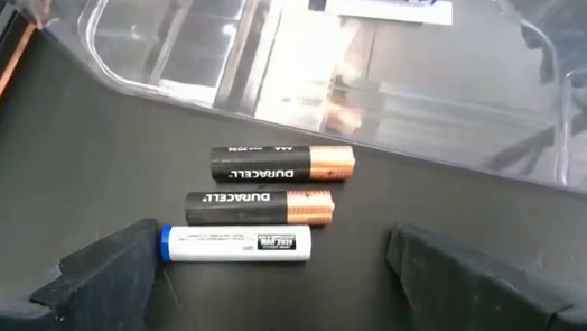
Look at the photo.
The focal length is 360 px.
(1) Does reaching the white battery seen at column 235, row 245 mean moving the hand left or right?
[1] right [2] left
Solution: [2] left
